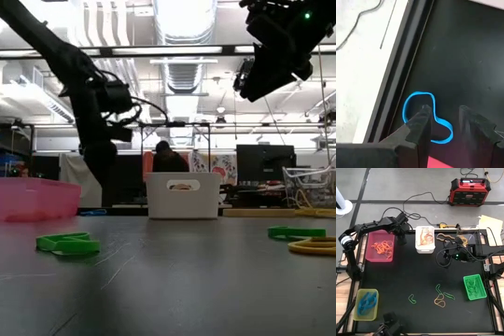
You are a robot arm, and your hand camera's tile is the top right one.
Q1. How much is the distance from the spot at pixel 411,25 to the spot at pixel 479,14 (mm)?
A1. 72 millimeters

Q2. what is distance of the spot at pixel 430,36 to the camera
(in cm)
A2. 17.1 centimeters

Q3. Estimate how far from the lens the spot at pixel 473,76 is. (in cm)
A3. 15.9 centimeters

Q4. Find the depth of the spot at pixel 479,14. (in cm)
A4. 15.4 centimeters

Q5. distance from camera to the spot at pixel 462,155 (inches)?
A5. 6.6 inches

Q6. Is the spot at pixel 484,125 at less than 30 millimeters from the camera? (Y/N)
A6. N

